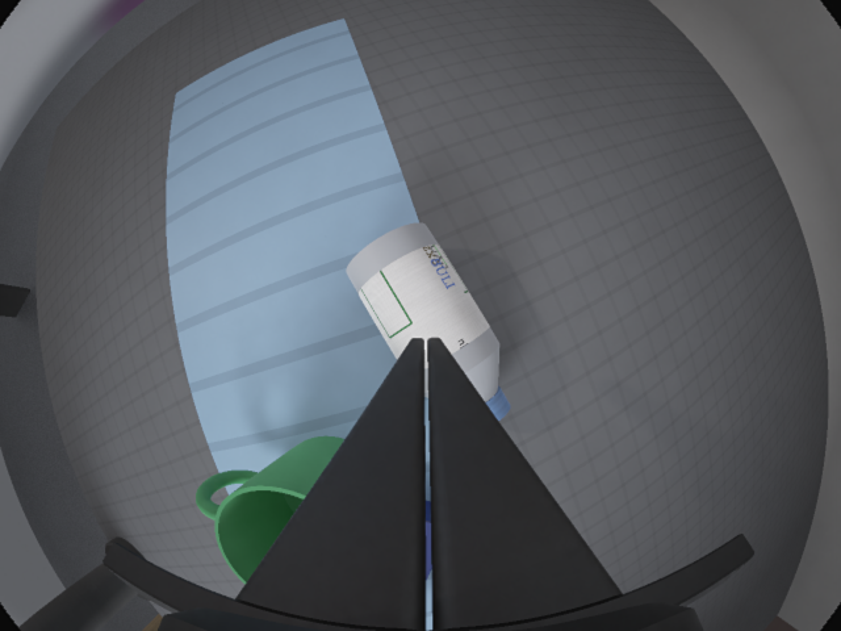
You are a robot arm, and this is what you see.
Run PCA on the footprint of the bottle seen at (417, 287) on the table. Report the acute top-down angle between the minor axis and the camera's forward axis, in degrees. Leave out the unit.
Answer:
59
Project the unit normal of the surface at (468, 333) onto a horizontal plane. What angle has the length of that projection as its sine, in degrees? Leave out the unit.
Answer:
26
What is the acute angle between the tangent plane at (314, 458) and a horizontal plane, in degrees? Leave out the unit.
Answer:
88
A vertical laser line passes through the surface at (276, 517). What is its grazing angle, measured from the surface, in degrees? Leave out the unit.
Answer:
2
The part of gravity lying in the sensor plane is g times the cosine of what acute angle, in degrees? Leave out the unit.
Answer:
86
